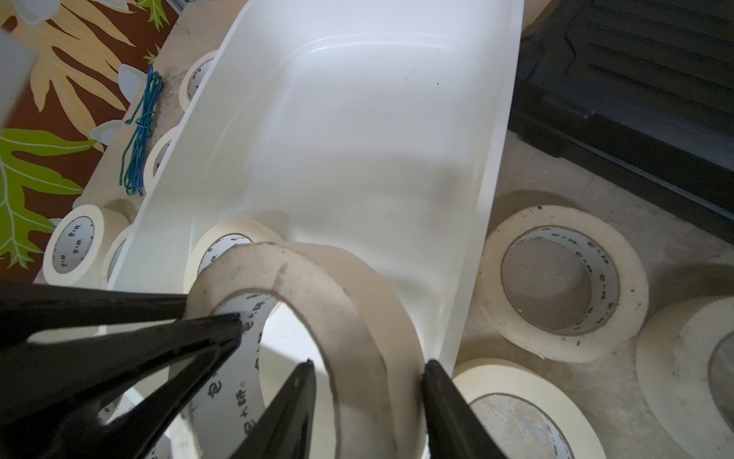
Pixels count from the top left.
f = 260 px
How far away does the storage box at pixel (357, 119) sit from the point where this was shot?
Close to 33.7 centimeters.

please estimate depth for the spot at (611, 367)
20.9 centimeters or so.

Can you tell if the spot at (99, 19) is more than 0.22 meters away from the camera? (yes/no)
Yes.

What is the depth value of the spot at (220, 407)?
12.5 centimeters.

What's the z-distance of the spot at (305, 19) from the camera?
Looks like 35.5 centimeters.

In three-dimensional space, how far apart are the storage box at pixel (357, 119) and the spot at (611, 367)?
~34.2 centimeters

